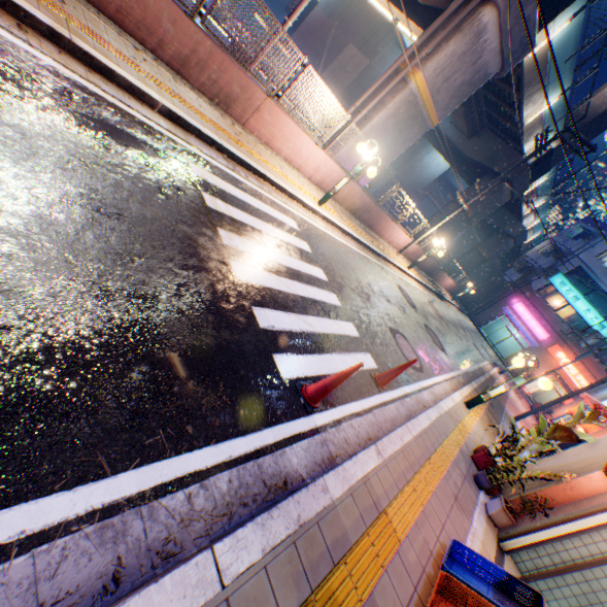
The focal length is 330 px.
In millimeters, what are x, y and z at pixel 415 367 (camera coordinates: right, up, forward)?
(2979, -1688, 8785)

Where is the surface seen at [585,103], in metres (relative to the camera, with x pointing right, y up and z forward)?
(17.66, 12.52, 20.56)

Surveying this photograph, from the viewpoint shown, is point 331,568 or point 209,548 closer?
point 209,548

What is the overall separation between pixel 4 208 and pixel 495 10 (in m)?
15.2

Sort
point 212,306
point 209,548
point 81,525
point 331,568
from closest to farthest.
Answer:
point 81,525 < point 209,548 < point 331,568 < point 212,306

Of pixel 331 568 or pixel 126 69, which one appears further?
pixel 126 69

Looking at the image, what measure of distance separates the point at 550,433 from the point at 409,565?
488 centimetres

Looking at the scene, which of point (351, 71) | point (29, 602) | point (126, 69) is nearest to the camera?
point (29, 602)

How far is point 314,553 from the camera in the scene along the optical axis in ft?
8.52

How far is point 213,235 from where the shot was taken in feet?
15.6

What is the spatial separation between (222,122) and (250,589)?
844 centimetres

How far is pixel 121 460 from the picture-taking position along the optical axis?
214 centimetres

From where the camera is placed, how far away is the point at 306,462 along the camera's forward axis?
135 inches

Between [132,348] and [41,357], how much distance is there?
621mm

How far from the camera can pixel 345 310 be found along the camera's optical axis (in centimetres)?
719

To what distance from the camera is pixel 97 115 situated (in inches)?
168

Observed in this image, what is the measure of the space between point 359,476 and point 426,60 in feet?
45.9

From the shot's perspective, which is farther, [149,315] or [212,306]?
[212,306]

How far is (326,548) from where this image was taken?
2.71m

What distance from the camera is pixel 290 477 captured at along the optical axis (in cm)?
313

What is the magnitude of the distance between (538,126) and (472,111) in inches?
150

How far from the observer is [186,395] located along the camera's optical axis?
2803 mm

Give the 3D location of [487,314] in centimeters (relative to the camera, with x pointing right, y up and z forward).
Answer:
(2125, -127, 3812)
